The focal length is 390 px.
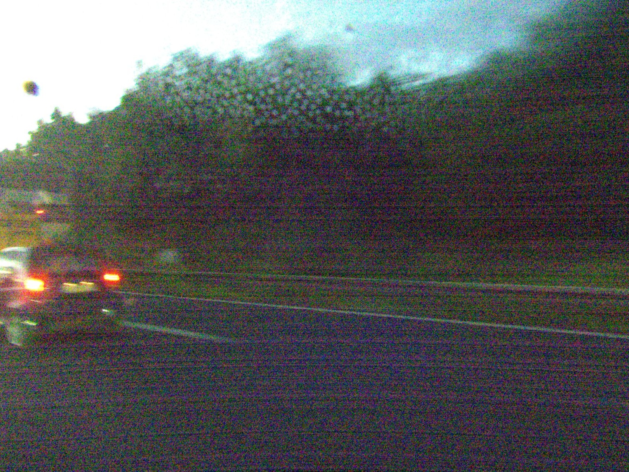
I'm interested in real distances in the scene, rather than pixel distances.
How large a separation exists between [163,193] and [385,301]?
23711 millimetres

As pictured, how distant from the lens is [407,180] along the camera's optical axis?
52.6 feet

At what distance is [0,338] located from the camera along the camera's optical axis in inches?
254

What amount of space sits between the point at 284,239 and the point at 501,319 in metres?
10.4

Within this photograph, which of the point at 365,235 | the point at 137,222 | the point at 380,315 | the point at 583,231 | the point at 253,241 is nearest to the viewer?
the point at 380,315

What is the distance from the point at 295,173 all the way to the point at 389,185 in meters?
4.42

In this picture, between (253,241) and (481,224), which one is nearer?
(481,224)

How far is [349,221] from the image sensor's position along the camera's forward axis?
15.4m

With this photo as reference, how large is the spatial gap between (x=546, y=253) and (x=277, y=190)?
12.8m

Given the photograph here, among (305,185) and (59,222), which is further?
(59,222)

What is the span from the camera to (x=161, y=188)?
2681 cm

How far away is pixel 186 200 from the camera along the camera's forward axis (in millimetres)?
26952

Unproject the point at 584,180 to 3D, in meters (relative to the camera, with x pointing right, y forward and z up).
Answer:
(8.03, 11.31, 1.58)

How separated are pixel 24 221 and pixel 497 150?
674 inches

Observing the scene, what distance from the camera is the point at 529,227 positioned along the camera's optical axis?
510 inches

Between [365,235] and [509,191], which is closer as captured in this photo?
[509,191]

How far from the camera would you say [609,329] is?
22.1ft

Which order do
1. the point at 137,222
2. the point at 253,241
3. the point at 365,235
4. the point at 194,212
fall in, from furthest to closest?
the point at 137,222 → the point at 194,212 → the point at 253,241 → the point at 365,235

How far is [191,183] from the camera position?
25.9 m

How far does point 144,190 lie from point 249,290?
60.0ft

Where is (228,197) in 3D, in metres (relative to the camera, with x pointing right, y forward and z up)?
(-5.27, 24.01, 2.28)

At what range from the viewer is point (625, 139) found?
39.8 feet

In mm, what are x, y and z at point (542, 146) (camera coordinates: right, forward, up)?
(7380, 12402, 2778)
